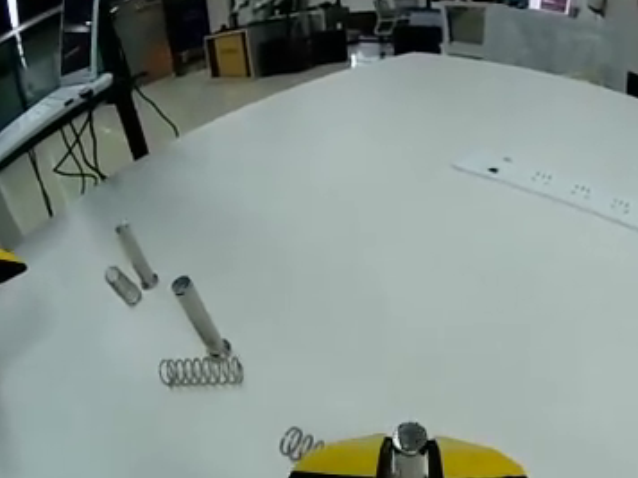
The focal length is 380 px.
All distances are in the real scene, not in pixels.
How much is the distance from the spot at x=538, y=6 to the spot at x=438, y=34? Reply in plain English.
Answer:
Going straight from the spot at x=538, y=6 to the spot at x=438, y=34 covers 1.534 m.
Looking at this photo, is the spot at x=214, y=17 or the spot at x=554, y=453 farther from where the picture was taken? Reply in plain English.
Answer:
Comparing the spot at x=554, y=453 and the spot at x=214, y=17, the more distant object is the spot at x=214, y=17.
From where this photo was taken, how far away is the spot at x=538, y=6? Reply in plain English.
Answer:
Looking through the camera, the spot at x=538, y=6 is about 2.285 m away.
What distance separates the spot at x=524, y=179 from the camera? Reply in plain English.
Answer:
The z-distance from the camera to the spot at x=524, y=179 is 0.328 m.
